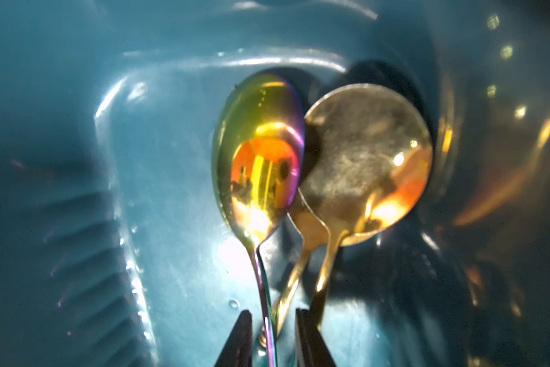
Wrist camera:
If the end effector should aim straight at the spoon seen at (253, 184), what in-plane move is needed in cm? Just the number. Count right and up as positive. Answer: (-0.7, 5.8)
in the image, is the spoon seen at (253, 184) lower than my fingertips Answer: no
